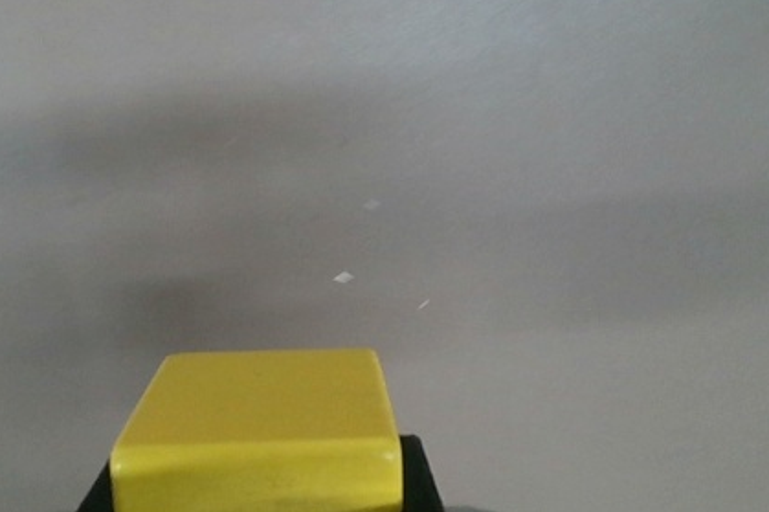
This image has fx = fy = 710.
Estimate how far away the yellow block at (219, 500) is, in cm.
12.2
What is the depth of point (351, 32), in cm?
28.2
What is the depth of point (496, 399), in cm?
31.1
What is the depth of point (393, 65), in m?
0.284
